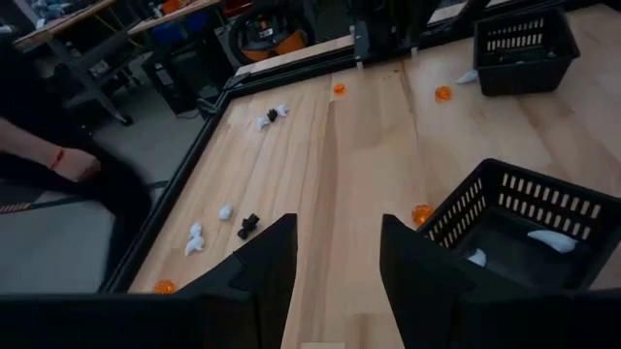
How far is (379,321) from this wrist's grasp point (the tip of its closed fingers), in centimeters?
20.5

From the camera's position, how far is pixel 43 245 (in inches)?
84.37

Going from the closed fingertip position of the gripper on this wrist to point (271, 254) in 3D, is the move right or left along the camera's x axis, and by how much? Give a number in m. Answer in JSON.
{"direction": "left", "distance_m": 0.020}

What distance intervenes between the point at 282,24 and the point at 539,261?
2.492 m

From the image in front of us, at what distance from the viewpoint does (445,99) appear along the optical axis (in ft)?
1.547

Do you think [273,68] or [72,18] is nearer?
[273,68]

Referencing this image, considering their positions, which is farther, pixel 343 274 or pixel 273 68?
pixel 273 68

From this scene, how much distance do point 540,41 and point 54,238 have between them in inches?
110.17

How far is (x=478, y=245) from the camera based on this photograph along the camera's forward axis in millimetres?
292

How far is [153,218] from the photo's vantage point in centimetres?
47.4

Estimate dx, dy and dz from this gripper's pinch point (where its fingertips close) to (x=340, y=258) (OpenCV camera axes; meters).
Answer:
(0.019, 0.068, 0.227)

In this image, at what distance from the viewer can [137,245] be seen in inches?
17.29

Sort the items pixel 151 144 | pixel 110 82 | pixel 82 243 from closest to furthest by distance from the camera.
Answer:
1. pixel 82 243
2. pixel 151 144
3. pixel 110 82

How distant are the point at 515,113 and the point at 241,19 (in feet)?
7.907

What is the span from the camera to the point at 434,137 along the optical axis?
42.1 centimetres

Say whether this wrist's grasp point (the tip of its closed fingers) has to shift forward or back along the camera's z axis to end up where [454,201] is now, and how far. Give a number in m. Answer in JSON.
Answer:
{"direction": "forward", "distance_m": 0.170}

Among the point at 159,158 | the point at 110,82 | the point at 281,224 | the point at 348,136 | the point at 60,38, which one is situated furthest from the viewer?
the point at 110,82

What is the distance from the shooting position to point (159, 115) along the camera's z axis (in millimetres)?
3172

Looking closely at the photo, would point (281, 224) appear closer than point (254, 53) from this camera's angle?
Yes

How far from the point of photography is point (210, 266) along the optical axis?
1.273 ft

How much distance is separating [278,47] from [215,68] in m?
0.840

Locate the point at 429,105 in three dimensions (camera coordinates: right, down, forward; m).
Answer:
(0.177, -0.110, 0.475)

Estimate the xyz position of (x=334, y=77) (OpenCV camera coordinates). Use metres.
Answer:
(0.045, -0.207, 0.647)

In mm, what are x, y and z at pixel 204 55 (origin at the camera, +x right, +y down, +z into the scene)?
(-950, -1068, 2744)

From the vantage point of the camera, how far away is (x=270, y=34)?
237.0 cm

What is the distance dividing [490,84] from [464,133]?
8.2cm

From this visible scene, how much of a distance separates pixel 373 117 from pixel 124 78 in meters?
4.238
